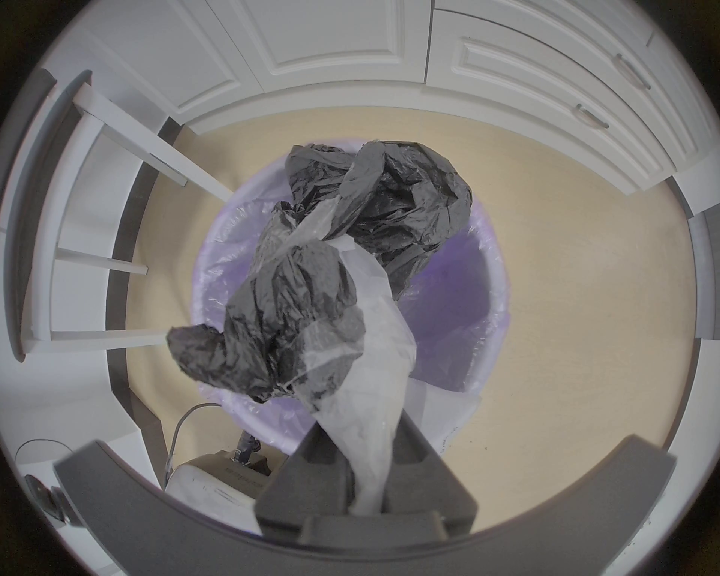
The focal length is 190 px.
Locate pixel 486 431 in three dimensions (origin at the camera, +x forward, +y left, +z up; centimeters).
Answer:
(29.8, -26.0, -29.4)

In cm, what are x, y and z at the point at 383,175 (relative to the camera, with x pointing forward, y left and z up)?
(7.7, -1.0, 4.9)

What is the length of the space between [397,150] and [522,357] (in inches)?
16.93

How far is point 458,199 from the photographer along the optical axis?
0.243 feet

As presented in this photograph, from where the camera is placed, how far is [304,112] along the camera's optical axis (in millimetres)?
417

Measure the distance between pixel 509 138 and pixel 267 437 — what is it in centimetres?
70.2

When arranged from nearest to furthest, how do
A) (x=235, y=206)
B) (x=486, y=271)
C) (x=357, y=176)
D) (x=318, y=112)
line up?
(x=357, y=176) < (x=486, y=271) < (x=235, y=206) < (x=318, y=112)

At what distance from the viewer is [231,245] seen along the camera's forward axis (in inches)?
5.63

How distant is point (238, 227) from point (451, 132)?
1.642 ft

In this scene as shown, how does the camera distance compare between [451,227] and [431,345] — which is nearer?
[451,227]

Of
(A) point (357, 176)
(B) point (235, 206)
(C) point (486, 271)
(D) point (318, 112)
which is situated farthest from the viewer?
(D) point (318, 112)

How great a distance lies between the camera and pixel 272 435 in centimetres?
11.4

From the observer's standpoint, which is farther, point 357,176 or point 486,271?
point 486,271

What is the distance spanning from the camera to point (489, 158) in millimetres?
343

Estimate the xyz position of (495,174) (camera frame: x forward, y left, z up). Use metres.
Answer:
(0.339, -0.301, 0.251)

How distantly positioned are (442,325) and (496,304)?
50mm

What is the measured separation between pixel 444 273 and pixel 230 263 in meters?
0.18

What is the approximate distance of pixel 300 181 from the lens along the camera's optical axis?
0.317ft

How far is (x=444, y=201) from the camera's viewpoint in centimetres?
7.5

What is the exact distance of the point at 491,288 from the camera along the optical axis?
0.10 metres

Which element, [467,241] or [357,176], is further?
[467,241]

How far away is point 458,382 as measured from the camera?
0.365 ft

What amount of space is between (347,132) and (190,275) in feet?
1.77
